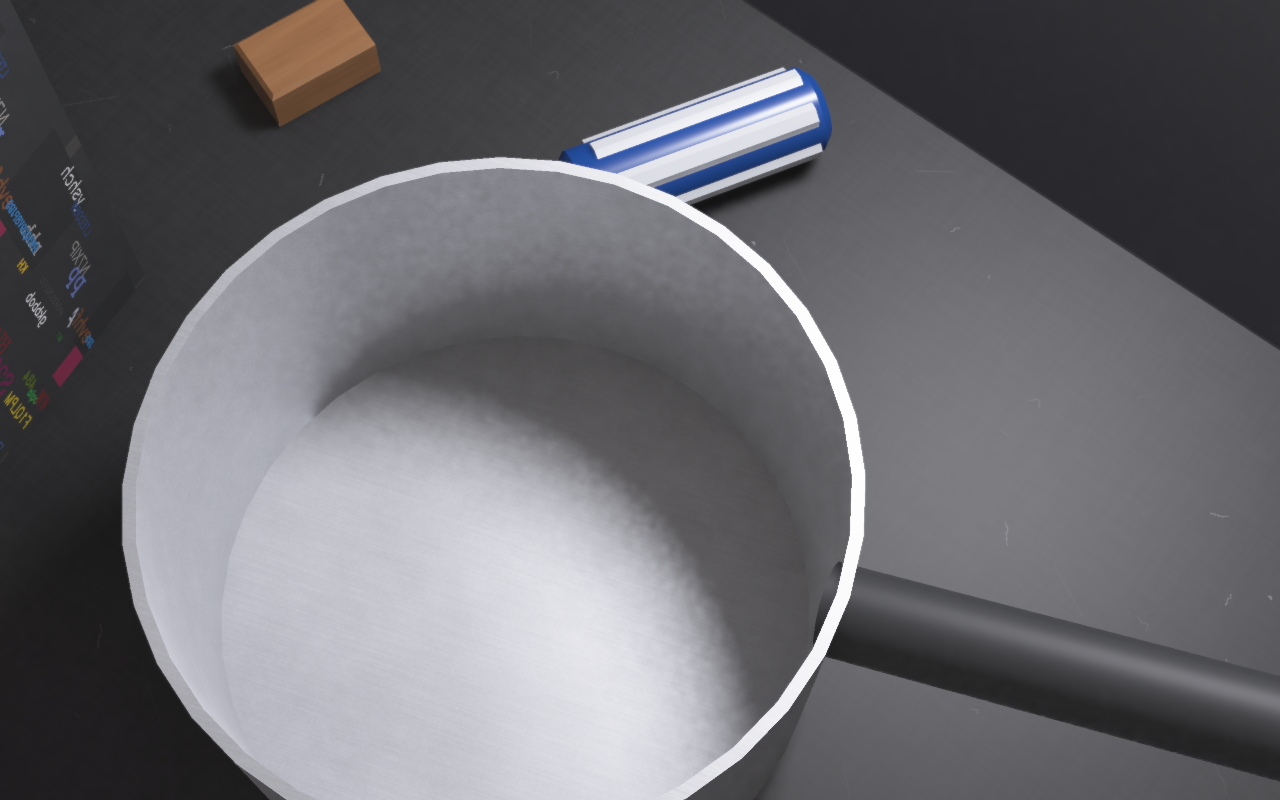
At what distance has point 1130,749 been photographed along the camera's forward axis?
1.754 feet

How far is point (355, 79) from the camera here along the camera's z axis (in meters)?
0.612

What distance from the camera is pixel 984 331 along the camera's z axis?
0.583 metres

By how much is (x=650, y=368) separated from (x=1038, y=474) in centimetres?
11.3

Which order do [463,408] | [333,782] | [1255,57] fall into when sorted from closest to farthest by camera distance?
1. [333,782]
2. [463,408]
3. [1255,57]

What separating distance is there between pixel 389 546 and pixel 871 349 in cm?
14.8

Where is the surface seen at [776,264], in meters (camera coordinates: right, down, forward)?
(0.040, -0.040, 0.592)

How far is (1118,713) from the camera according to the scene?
43.4cm

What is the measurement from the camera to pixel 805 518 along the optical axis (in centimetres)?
53.8

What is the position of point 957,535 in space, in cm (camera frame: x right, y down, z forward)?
(8.8, 3.7, 55.8)

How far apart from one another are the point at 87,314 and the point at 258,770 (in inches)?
7.22

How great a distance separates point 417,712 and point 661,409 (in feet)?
0.356

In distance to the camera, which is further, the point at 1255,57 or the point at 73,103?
the point at 1255,57

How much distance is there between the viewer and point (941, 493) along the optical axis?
56.3 centimetres

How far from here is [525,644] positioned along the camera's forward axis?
541 millimetres

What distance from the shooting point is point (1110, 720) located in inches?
17.13

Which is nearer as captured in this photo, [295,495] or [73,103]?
[295,495]

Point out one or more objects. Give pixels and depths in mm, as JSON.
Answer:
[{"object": "pot", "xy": [554, 514], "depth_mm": 556}]
